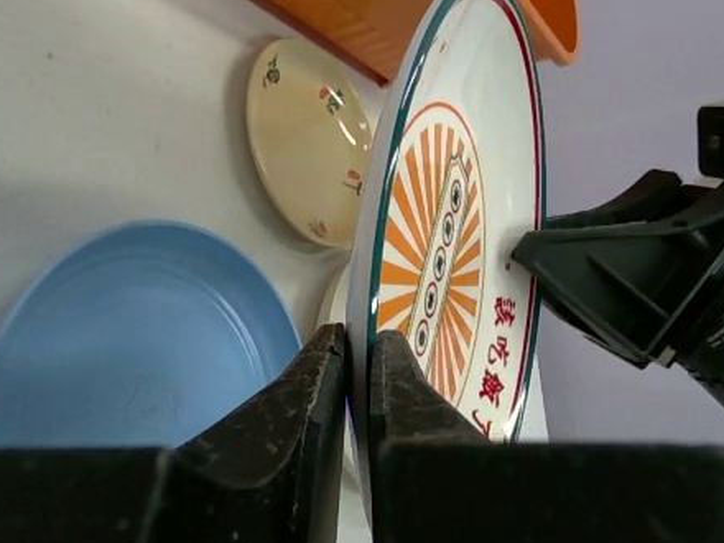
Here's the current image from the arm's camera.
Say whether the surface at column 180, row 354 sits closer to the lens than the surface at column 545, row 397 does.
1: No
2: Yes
2: Yes
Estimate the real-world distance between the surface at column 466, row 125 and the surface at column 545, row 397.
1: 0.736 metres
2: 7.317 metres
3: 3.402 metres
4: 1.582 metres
1: 0.736 metres
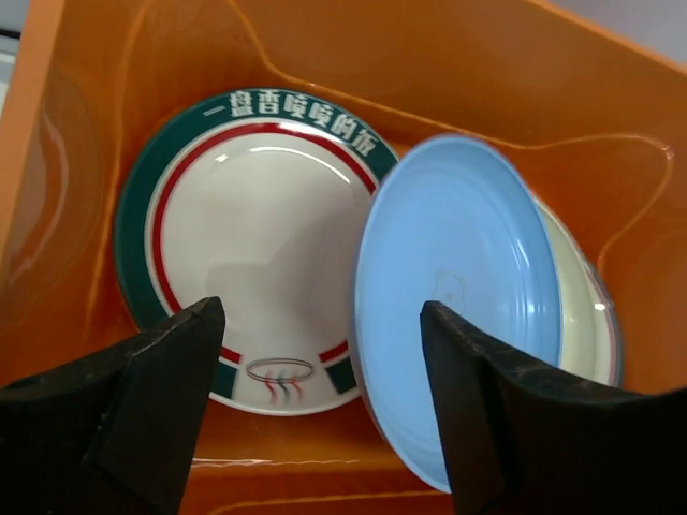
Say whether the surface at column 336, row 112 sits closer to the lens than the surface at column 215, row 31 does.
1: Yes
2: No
2: No
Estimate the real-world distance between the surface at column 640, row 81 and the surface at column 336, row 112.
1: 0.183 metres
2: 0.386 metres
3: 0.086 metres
1: 0.183 metres
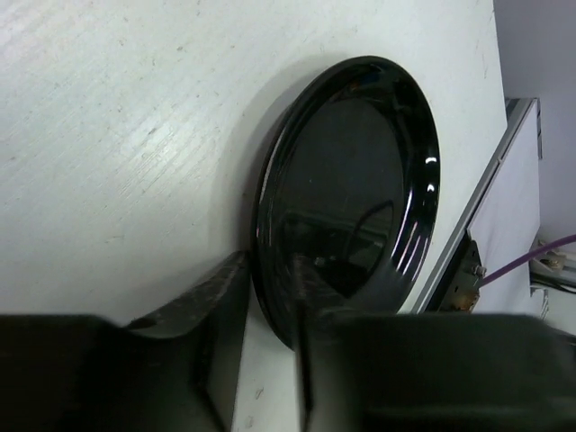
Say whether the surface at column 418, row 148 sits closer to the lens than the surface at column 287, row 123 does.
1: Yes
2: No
2: No
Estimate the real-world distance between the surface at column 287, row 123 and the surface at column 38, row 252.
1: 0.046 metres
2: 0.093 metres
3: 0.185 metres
2: 0.093 metres
